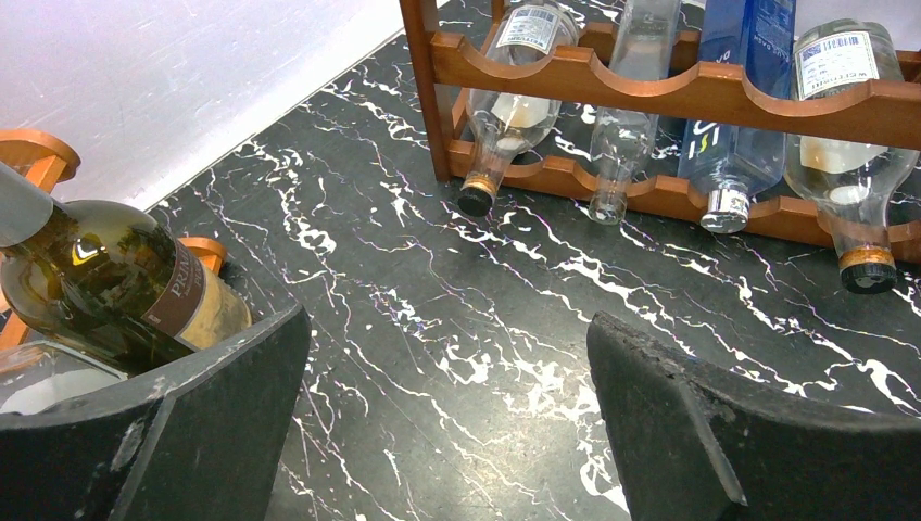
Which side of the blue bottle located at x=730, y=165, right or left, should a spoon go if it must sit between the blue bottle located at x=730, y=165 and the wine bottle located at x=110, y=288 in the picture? left
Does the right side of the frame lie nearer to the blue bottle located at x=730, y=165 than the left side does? yes
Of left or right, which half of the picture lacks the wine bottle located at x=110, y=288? right
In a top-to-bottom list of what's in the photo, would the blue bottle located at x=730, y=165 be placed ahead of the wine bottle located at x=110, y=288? yes
